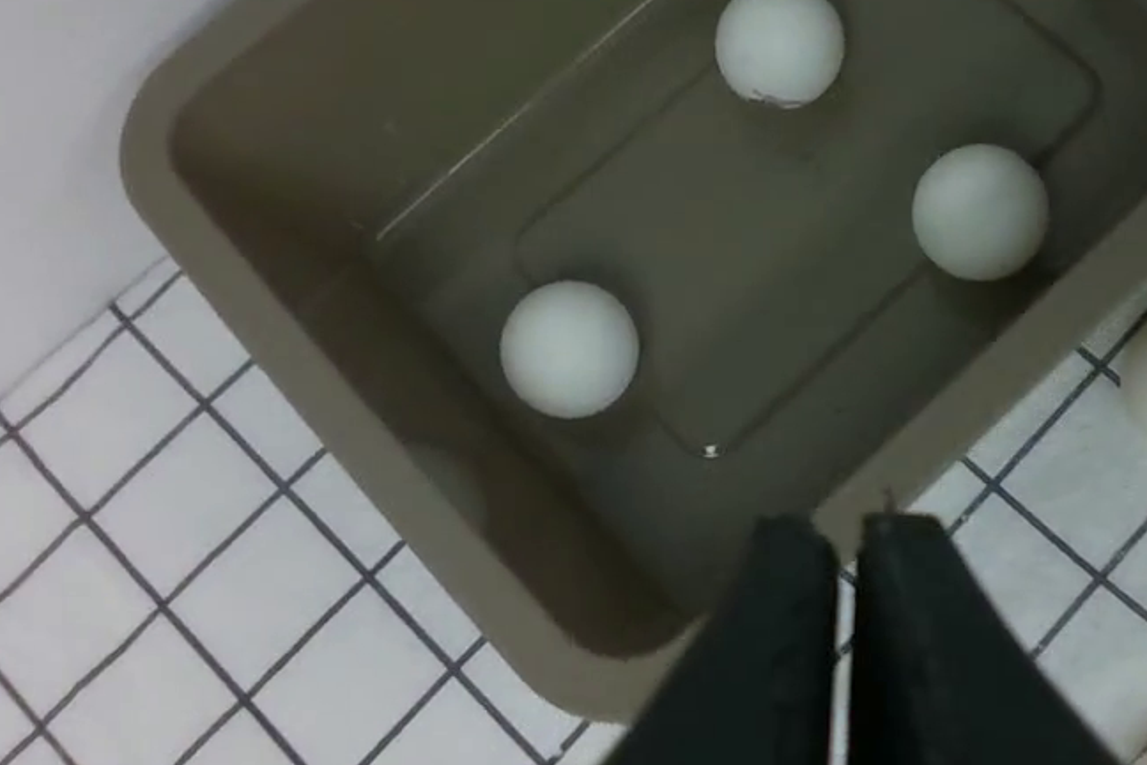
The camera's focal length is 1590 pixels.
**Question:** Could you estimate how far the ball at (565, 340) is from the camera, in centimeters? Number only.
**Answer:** 45.1

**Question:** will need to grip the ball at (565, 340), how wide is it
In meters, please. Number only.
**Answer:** 0.039

